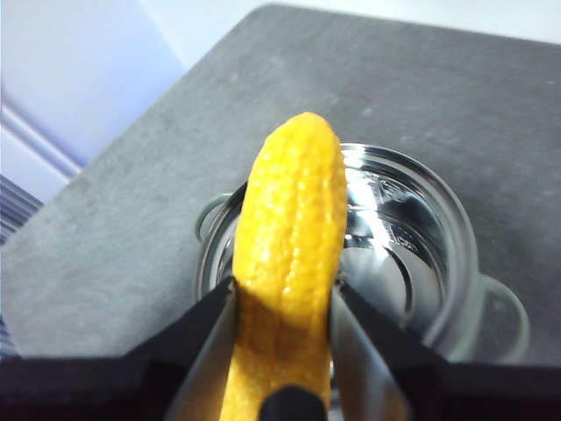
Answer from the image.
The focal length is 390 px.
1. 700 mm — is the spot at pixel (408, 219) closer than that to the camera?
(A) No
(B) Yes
(B)
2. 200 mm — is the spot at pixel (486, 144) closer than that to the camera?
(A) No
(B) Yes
(A)
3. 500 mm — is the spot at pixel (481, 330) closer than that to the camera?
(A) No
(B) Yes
(B)
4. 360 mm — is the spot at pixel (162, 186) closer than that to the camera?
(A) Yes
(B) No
(B)
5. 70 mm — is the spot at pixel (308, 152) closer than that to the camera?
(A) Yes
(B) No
(B)
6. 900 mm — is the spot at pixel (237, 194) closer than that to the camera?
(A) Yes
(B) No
(A)
